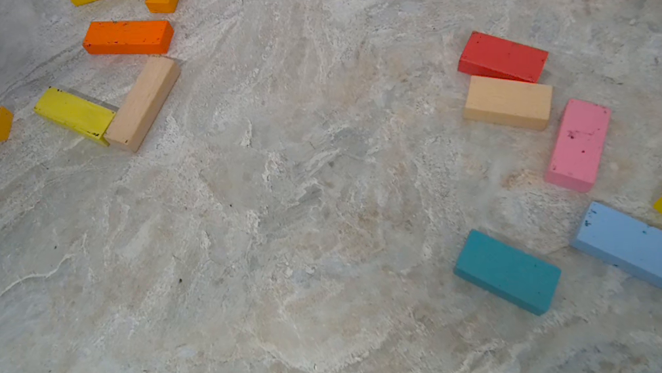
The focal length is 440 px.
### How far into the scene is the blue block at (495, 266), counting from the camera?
29.3 cm

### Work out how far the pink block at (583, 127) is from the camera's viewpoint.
31.9 cm

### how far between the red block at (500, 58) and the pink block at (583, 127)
8.1 cm

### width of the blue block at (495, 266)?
3.2 cm

